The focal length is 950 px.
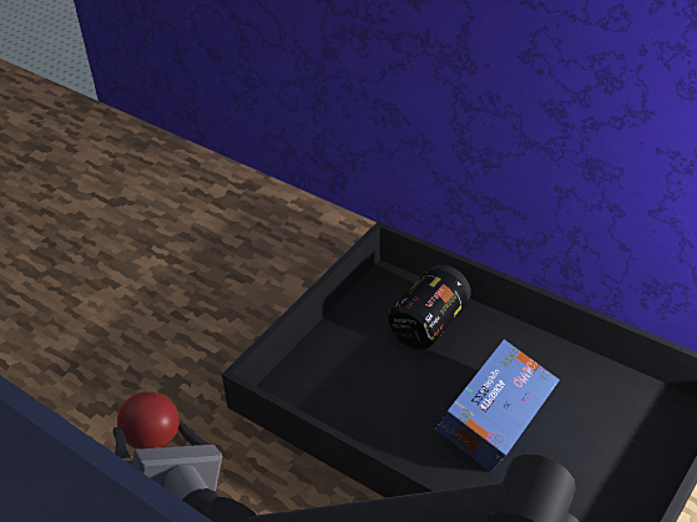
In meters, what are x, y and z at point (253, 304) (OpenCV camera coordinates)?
(-0.154, 0.071, 1.537)

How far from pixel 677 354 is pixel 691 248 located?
1.082 ft

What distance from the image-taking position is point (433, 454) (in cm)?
130.5

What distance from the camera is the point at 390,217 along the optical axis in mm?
2030

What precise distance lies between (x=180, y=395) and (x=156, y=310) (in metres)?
0.191

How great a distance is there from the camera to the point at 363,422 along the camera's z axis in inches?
53.07

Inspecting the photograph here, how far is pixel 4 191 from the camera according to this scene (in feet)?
5.851

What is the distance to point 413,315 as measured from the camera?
1.399 meters

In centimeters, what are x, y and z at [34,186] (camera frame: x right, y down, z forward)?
(-60.1, -14.4, 179.2)

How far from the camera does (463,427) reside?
1257mm

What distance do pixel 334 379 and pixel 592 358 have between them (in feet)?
1.264

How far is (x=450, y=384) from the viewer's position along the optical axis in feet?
4.585

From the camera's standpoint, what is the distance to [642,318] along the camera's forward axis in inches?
69.57

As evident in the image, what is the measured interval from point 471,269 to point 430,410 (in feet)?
0.815

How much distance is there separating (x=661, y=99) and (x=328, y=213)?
57.9 centimetres

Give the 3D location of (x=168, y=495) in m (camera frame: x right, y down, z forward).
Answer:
(-0.152, 0.199, 0.790)

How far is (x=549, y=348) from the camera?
144.6cm
